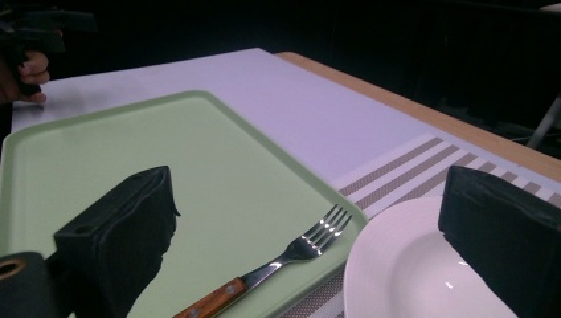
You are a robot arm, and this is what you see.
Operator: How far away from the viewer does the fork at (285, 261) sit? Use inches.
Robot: Roughly 8.9 inches from the viewpoint.
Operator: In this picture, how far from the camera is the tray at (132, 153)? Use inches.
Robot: That's 13.8 inches.
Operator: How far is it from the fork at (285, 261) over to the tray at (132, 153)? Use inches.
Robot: About 9.4 inches.
